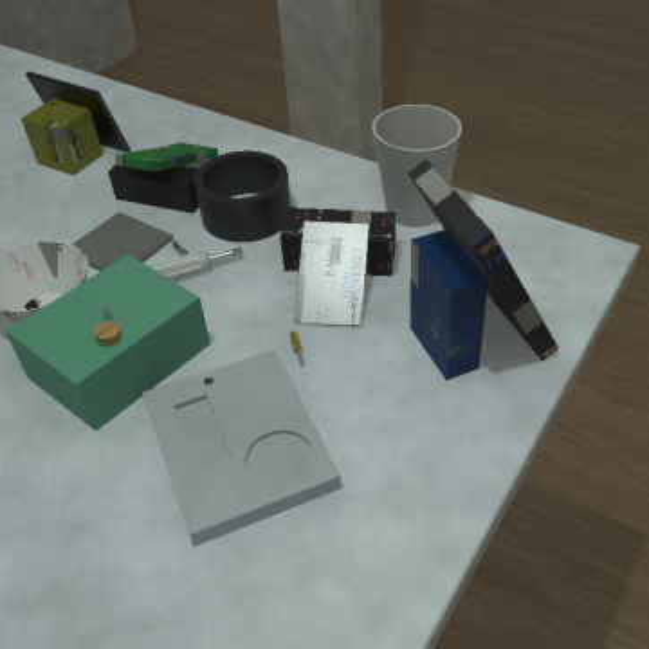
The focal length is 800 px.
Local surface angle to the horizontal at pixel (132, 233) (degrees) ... 0
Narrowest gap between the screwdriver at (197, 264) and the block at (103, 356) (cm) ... 1.9
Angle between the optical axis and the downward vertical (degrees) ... 46
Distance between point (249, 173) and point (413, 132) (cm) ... 18.1
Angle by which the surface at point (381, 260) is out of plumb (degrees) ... 0
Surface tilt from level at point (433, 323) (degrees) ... 90
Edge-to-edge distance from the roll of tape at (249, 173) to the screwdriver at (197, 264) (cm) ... 2.2
